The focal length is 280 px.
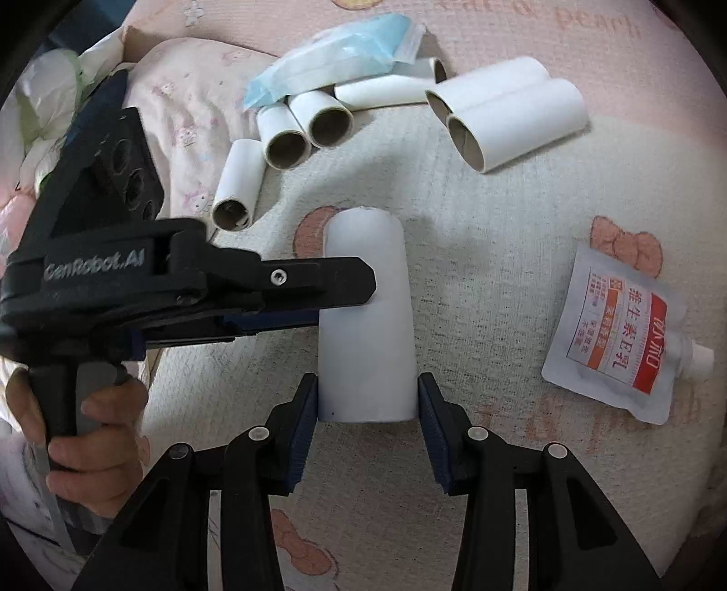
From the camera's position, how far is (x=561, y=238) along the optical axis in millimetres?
121

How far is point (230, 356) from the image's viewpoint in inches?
7.17

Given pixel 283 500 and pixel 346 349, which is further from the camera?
pixel 283 500

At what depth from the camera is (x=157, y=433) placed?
19.2 cm

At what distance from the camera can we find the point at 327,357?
0.359ft

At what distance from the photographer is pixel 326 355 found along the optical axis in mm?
111

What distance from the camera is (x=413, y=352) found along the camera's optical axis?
0.113m

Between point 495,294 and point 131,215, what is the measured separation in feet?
0.552

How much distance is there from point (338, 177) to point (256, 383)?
0.162m

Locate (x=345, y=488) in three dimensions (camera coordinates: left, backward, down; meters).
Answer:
(0.009, -0.122, 0.095)

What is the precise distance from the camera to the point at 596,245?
110 mm

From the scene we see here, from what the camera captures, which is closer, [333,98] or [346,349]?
[346,349]

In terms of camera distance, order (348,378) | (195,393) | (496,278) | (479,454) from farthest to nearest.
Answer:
(195,393)
(496,278)
(348,378)
(479,454)

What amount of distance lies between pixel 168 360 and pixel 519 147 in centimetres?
33.3

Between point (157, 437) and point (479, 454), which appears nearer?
point (479, 454)

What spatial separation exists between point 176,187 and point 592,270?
1.173ft

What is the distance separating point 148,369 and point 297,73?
0.319m

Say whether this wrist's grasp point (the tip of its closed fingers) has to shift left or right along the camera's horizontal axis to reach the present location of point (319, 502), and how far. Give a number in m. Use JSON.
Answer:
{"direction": "left", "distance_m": 0.025}

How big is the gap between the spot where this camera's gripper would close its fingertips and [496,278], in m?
0.084

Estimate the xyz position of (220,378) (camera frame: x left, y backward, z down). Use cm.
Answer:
(10.4, -17.9, 5.3)

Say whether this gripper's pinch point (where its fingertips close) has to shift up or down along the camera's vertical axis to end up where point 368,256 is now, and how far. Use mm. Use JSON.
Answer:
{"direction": "up", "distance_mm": 57}

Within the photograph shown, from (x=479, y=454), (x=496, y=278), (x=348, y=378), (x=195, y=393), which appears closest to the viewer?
(x=479, y=454)

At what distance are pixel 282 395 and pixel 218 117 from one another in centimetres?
30.3

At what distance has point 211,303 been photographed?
0.073 meters

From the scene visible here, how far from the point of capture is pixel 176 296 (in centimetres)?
6.1

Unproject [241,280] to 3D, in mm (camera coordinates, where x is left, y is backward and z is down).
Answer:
(35, -74, -7)

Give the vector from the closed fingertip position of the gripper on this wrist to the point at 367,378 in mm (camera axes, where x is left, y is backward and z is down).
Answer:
(-1, 27, -9)
